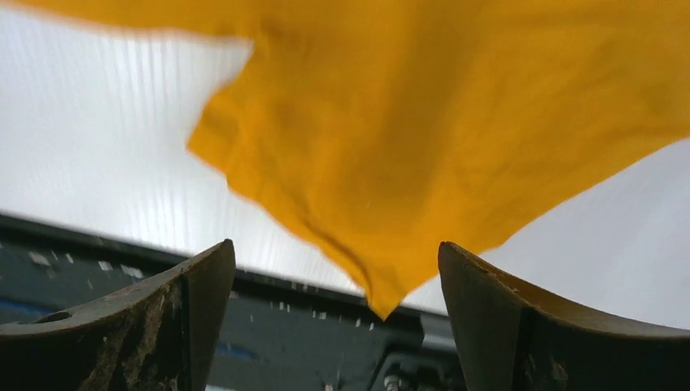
Q1. From this vantage point, how far off is the spot at (89, 91), in inches?
A1. 6.9

Q2. Let me know the depth of the spot at (550, 79). Give it in inches.
A2. 6.1

Q3. Report the depth value at the spot at (220, 94). Give it in inches.
A3. 6.7

Q4. Less than 3 inches between the lens and the spot at (463, 104)? Return a boolean.
A4. false

Q5. depth of the spot at (299, 147)
Give it in inches.
A5. 7.2

Q6. Checking: how far is the spot at (486, 209) from my camera right now, in inches?
A6. 7.6

Q7. Estimate the distance from the camera to the spot at (174, 289). Give it in inches.
A7. 3.7

